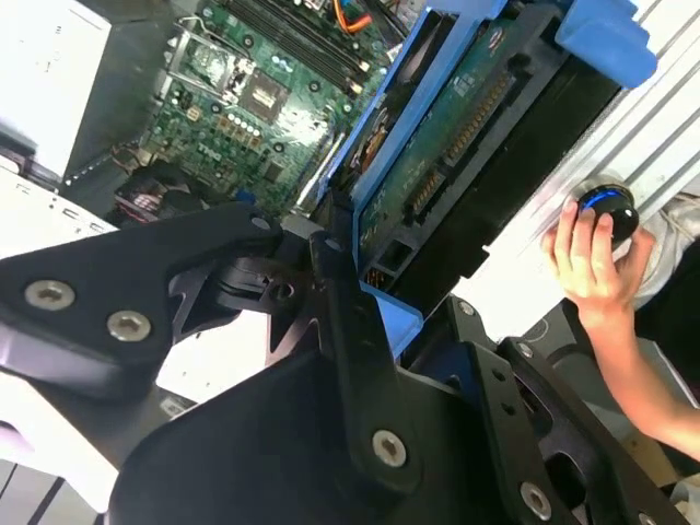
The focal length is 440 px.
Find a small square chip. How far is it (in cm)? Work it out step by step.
Position in the image: (264, 97)
Edge pixels: (246, 86), (281, 107)
Apparent span = √((281 − 246)² + (107 − 86)²) = 41 px
Actual span ≈ 3.9 cm
Distance = focal length × actual span / apparent span = 440 × 3.9 / 41 = 41.9 cm
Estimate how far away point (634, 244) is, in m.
0.474
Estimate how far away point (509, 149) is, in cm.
10.5
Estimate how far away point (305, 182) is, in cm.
45.9
